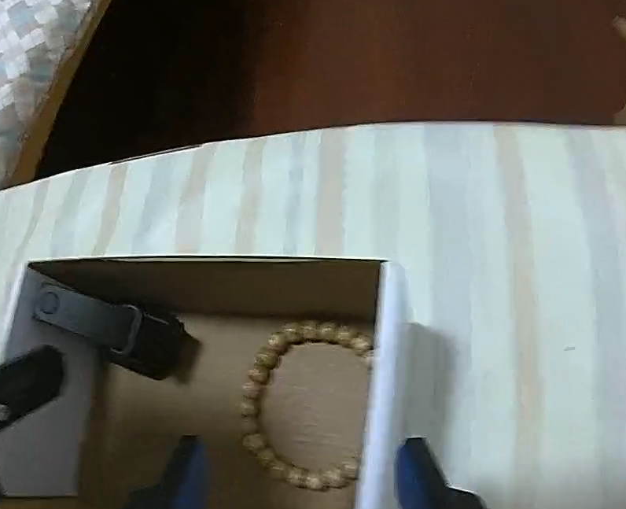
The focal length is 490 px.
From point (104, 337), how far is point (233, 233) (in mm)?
93

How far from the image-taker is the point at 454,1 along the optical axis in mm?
913

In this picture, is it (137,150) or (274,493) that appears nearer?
(274,493)

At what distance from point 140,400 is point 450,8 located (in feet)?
3.206

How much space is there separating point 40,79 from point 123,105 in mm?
590

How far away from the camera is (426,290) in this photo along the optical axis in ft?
0.733

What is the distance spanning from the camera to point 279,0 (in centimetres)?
104.2

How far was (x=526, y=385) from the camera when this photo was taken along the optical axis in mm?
193

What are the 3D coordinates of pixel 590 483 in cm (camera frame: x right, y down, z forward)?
(12.2, 9.4, 16.8)

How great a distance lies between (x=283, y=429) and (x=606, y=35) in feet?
3.318

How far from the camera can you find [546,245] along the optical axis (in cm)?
21.4

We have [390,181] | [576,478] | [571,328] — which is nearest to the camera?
[576,478]

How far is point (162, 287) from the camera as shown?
21.5 centimetres

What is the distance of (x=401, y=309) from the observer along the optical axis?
16.3 centimetres

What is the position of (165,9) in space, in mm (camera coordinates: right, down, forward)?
(-389, -682, 1160)

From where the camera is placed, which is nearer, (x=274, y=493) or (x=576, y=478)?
(x=576, y=478)

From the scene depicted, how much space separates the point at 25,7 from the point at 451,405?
64.1 centimetres

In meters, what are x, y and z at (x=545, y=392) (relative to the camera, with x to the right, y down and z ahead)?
(0.103, 0.057, 0.190)

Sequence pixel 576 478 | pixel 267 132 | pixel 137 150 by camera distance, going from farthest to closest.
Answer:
pixel 137 150 → pixel 267 132 → pixel 576 478

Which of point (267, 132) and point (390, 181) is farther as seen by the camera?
point (267, 132)

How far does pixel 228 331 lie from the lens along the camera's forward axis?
0.784 feet

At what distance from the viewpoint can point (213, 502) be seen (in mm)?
207

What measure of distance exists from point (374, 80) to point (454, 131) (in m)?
0.667
